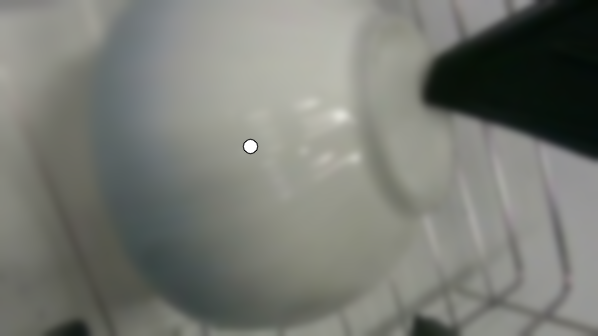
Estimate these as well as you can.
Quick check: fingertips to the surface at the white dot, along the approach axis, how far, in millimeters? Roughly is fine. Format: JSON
{"estimate_mm": 16}
